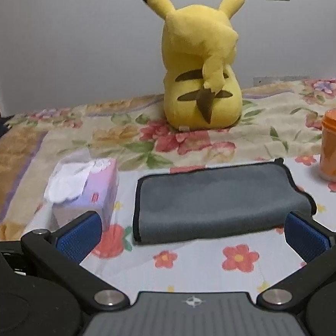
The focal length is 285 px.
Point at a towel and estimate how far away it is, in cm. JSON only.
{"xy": [216, 200], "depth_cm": 49.0}
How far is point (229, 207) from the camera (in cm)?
46.9
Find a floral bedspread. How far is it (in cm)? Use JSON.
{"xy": [288, 109], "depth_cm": 92.7}
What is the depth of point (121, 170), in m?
0.65
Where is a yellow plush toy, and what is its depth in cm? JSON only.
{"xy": [201, 66], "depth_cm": 75.6}
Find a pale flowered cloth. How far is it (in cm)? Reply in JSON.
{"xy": [203, 261], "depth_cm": 38.6}
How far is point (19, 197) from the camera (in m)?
0.53
